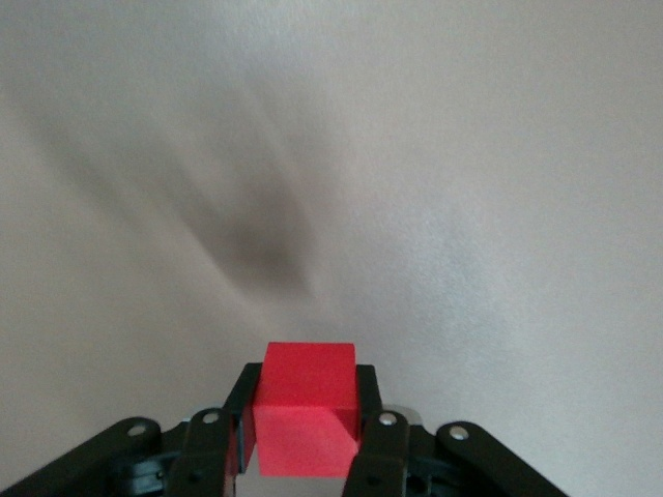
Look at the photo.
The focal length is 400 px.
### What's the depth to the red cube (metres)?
approx. 0.128 meters

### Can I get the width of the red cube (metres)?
approx. 0.033 meters

